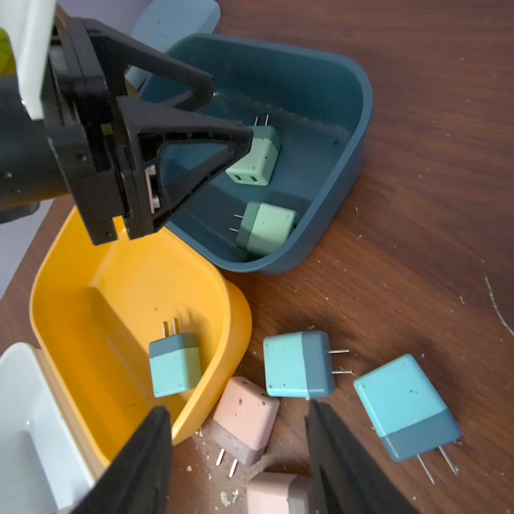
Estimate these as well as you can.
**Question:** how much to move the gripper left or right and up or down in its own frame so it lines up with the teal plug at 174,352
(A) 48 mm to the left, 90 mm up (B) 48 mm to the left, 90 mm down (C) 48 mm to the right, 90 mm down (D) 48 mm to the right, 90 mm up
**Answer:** (B)

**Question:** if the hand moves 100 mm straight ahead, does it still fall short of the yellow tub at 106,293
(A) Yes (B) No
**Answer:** (A)

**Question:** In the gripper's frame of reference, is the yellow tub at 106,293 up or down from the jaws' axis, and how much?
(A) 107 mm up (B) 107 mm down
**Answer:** (B)

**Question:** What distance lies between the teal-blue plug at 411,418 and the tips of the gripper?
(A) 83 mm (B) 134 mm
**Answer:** (B)

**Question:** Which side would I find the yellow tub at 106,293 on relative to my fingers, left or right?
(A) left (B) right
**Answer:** (A)

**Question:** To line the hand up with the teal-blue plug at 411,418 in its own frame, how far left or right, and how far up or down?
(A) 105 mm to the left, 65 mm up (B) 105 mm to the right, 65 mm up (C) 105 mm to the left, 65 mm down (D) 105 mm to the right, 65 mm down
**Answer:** (D)

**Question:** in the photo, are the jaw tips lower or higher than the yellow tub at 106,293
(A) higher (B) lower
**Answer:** (B)

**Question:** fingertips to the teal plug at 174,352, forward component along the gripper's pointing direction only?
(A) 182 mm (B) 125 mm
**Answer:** (B)

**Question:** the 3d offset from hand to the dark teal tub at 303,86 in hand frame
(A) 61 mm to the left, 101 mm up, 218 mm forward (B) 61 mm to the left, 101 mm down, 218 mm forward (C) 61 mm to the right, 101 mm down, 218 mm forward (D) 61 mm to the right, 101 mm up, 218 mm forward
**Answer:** (D)

